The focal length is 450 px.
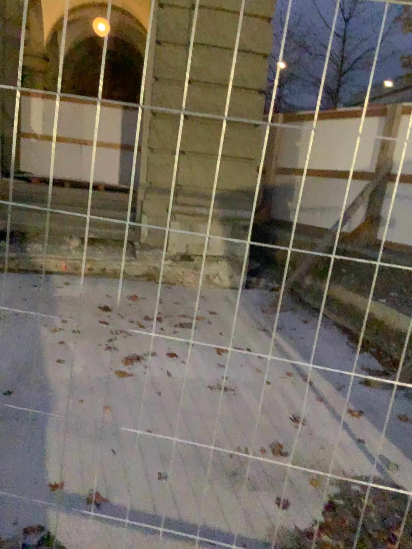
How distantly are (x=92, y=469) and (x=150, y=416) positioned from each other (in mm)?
629

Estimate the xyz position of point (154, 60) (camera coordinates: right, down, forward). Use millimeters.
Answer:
(-124, -510, 1110)

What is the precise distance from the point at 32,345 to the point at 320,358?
9.41ft

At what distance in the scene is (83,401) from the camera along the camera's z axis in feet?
10.1

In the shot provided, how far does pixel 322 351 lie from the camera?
495 centimetres

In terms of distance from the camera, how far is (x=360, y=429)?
10.5ft

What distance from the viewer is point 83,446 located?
2.58 m

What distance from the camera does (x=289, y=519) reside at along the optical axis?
221 cm

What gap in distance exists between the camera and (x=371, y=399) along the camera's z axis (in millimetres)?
3729

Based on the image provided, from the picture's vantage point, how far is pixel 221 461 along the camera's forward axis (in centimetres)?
261

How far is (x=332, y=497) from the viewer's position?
2.41 m

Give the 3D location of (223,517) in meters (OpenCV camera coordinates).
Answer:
(0.09, 1.19, 2.17)

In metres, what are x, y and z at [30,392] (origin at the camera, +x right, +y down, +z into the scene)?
(-1.21, 0.86, 3.13)

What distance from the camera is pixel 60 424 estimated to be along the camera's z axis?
277cm

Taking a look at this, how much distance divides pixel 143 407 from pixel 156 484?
76 centimetres

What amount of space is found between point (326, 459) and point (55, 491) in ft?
5.14
